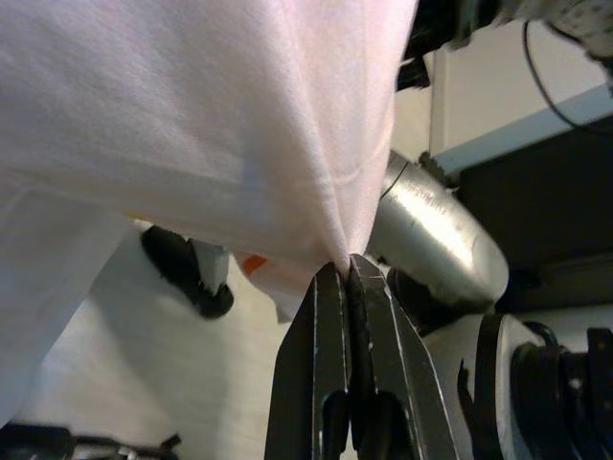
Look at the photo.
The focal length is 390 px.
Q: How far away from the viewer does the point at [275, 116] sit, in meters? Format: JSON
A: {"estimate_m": 0.073}
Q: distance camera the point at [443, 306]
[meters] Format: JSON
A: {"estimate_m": 0.296}
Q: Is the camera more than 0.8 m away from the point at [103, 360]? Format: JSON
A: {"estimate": false}
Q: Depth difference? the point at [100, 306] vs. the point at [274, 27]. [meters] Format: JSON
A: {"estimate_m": 0.483}
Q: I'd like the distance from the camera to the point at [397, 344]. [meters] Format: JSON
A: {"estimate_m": 0.072}
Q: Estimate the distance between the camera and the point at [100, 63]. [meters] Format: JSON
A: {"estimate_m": 0.064}
